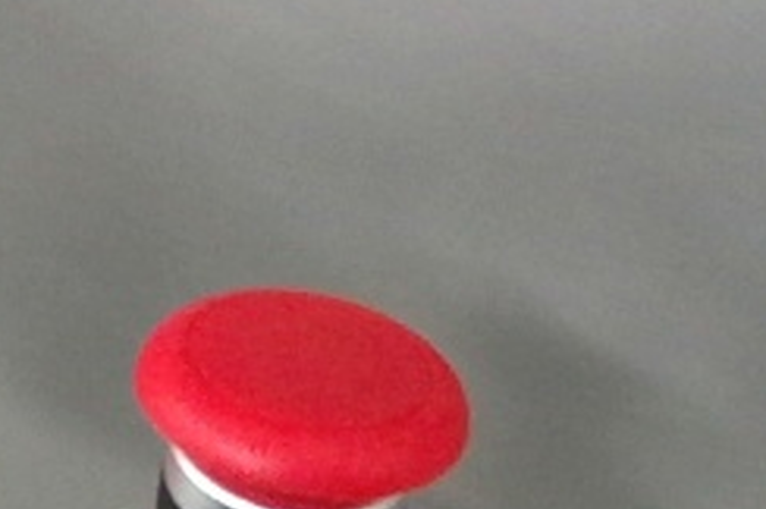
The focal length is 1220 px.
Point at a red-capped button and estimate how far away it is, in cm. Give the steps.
Location: (312, 403)
Edges: (139, 402), (466, 402)
Apparent size = 466 - 139 = 327 px
True size: about 3.7 cm
Distance = focal length * true size / apparent size = 1220 * 3.7 / 327 = 13.8 cm
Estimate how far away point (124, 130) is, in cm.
22.1
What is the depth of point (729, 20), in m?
0.185
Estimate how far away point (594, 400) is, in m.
0.211
